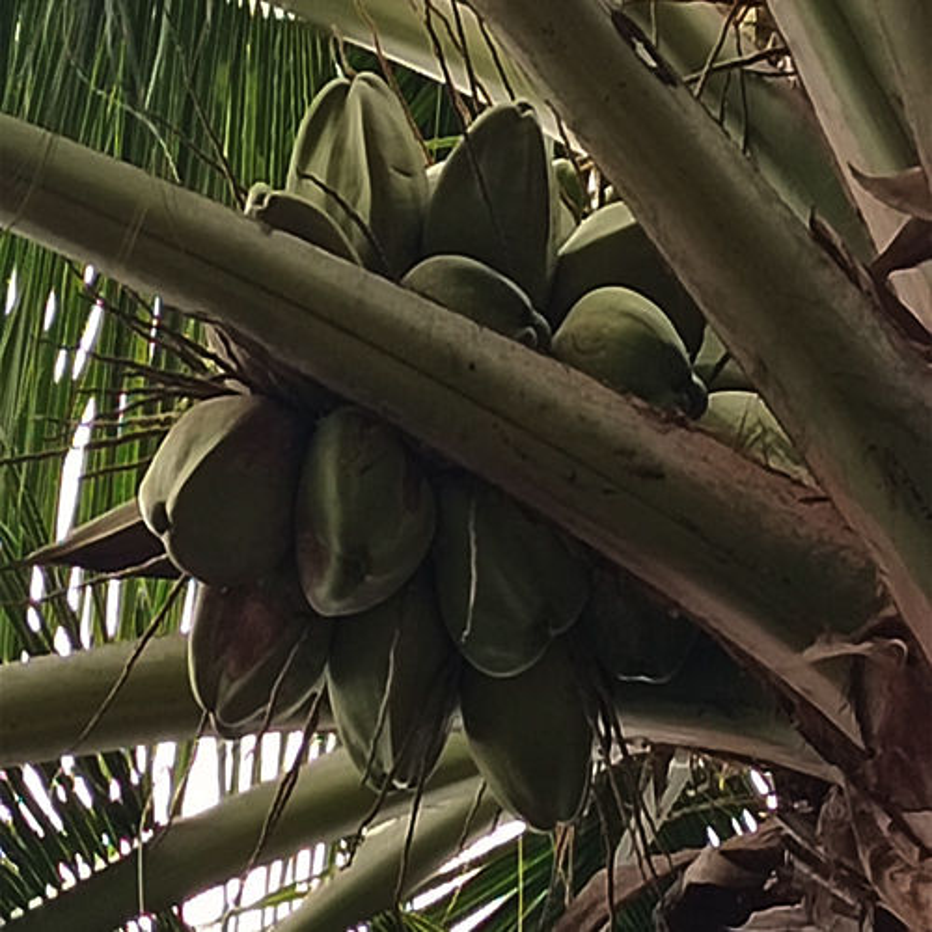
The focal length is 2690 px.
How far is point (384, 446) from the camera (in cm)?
290.0
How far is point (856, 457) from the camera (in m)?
2.64
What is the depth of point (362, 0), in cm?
373.1
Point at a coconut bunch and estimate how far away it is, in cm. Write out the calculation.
Location: (418, 522)
Endpoints: (390, 785), (491, 109)
Size in pixels = sqrt((491 - 390)^2 + (785 - 109)^2) = 684 px
Physical size ≈ 76.0 cm
Distance = focal length * physical size / size in pixels = 2690 * 76.0 / 684 = 298.9 cm
